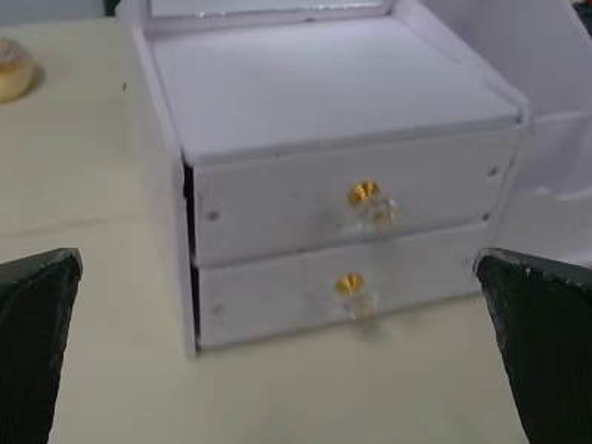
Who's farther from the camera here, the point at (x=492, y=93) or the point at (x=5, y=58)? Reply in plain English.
As for the point at (x=492, y=93) and the point at (x=5, y=58), the farther away is the point at (x=5, y=58).
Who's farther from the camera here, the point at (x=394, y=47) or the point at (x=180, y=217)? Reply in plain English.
As for the point at (x=394, y=47) and the point at (x=180, y=217), the farther away is the point at (x=394, y=47).
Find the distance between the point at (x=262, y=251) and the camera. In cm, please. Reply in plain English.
The distance between the camera and the point at (x=262, y=251) comes out to 26.5 cm.
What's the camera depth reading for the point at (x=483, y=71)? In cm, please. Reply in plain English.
The distance from the camera to the point at (x=483, y=71) is 29.5 cm.
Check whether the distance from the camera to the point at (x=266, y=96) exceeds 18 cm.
yep
